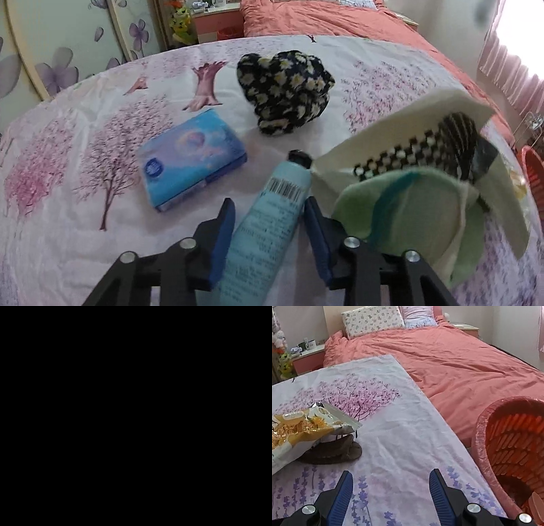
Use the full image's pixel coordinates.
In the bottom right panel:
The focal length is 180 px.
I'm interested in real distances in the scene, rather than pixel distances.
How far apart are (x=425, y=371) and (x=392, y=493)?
854mm

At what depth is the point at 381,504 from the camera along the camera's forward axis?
5.75 inches

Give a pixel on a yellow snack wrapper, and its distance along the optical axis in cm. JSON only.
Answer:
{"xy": [304, 431], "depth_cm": 15.7}

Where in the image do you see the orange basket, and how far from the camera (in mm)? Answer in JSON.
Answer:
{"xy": [540, 443], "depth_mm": 306}

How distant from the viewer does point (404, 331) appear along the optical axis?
1.708 meters

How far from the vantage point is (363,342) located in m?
1.517

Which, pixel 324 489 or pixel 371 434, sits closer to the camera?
pixel 324 489

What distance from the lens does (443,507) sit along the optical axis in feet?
0.278

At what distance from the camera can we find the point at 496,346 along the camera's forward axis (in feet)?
8.550

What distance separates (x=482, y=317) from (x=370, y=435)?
9.572ft

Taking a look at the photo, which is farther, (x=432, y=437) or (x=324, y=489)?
(x=432, y=437)

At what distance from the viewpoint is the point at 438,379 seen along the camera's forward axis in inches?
34.14

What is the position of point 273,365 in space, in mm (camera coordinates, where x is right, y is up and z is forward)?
(-1592, 656, 1698)

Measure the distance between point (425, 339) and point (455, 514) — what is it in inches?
62.22

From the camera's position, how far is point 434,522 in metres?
0.131

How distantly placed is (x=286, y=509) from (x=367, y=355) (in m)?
1.202

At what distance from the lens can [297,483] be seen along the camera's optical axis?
0.160m

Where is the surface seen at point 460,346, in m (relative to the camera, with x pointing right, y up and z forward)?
(0.421, 0.557, 1.325)

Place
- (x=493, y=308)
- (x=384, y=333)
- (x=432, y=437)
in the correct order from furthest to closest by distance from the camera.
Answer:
(x=493, y=308)
(x=384, y=333)
(x=432, y=437)
